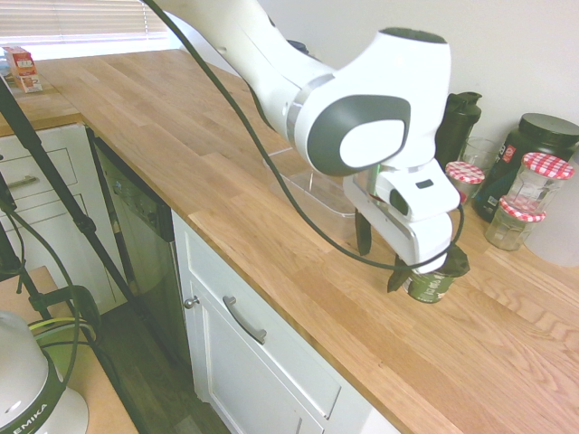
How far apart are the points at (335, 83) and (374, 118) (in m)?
0.06
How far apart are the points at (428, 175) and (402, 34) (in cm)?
15.5
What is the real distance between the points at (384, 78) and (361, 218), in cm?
26.3
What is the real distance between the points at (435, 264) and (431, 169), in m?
0.11
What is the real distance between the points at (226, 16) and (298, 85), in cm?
9.3
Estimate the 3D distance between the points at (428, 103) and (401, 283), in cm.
26.7
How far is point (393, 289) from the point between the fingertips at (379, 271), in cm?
5.3
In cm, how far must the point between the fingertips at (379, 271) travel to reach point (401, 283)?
5.8
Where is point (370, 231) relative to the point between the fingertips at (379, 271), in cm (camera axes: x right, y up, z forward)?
-1.6, 6.6, -0.4
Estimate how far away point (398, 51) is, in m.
0.33
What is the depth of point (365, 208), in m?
0.52
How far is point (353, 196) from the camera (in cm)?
54.5
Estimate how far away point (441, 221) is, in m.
0.40
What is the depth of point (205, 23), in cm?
31.0
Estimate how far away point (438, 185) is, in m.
0.40
